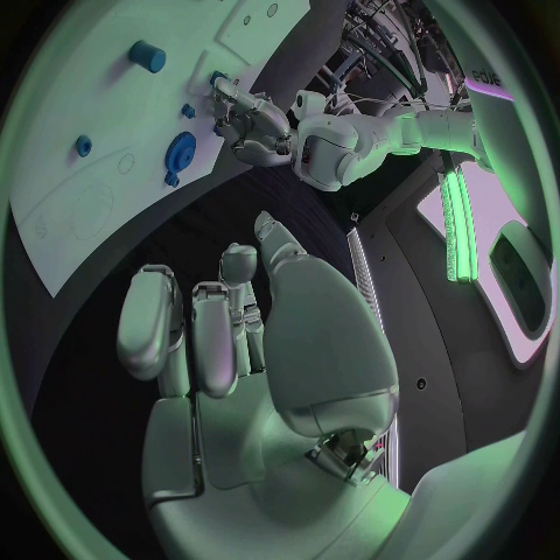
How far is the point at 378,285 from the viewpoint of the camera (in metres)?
1.692

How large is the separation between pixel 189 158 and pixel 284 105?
45.2 cm

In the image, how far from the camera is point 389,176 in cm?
212.3

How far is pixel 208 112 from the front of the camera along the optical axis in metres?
0.191

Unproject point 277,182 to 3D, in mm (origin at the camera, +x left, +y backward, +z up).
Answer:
(-26, -1712, 919)

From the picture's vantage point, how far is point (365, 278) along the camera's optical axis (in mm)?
1917

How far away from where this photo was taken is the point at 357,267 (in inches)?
85.02

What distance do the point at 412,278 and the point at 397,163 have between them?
185.0cm

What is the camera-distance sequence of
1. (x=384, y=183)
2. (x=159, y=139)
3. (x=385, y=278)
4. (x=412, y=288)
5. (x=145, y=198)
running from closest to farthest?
(x=159, y=139) → (x=145, y=198) → (x=412, y=288) → (x=385, y=278) → (x=384, y=183)

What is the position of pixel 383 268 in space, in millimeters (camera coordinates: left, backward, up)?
(-1384, -1729, 116)

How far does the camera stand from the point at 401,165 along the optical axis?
6.354ft

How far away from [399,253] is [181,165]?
2225mm

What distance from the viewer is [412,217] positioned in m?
1.614

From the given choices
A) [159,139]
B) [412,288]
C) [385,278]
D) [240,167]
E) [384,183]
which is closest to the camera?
[159,139]

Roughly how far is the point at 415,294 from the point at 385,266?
554 mm

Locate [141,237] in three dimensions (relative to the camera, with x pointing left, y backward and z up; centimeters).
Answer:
(27.5, -25.2, 7.1)

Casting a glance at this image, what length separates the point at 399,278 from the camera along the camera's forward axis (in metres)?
1.472

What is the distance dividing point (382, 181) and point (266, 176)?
7.061 feet

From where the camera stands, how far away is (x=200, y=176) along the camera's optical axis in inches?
12.56

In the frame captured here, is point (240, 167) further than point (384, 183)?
No

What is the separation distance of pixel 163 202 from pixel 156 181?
0.268 ft

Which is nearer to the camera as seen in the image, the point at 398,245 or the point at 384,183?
the point at 398,245

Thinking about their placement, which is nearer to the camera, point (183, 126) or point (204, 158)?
point (183, 126)
